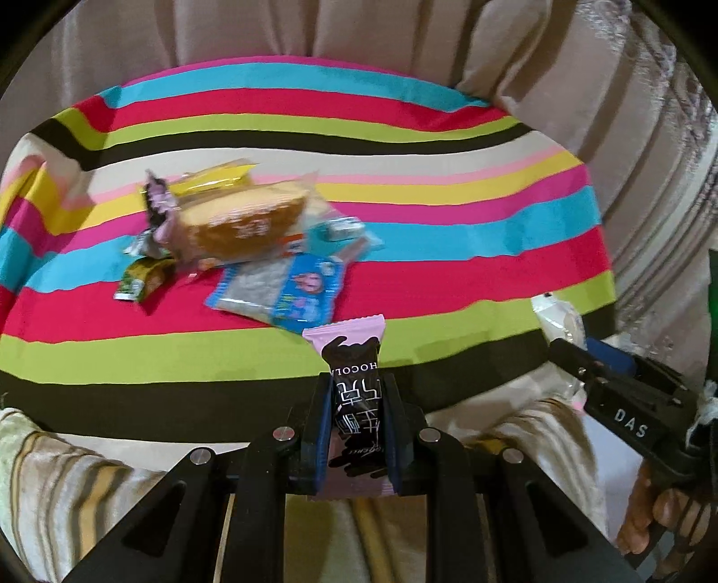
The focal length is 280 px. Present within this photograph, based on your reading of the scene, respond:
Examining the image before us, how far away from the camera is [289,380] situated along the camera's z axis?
19.0cm

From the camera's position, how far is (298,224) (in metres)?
0.21

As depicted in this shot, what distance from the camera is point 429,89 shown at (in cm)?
41.9

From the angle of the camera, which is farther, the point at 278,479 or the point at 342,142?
the point at 342,142

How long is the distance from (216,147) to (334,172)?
0.19m

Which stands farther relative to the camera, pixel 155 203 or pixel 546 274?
pixel 546 274

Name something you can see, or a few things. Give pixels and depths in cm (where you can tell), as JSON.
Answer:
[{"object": "striped cushion", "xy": [67, 470]}, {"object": "blue packet", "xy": [287, 292], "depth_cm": 21.1}, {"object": "striped cloth", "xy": [404, 148], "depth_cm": 42.2}, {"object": "green sweet", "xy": [138, 282], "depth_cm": 18.4}, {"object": "wrapped cake", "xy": [242, 224], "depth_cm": 18.3}, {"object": "small blue-white box", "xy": [343, 228], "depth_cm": 27.4}]

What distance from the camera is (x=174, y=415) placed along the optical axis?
156mm

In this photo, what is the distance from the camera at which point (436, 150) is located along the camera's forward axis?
421mm

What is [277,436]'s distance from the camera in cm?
7.7

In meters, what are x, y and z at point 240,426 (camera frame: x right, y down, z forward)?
(-0.077, 0.079, 0.164)

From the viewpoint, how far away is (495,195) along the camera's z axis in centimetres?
36.2

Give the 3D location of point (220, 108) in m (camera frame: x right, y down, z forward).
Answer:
(-0.226, -0.339, 0.333)

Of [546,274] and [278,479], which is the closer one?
[278,479]

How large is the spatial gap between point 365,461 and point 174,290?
0.22 meters

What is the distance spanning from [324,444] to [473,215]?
1.225ft

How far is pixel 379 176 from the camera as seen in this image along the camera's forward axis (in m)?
0.38

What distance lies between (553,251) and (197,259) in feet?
1.40
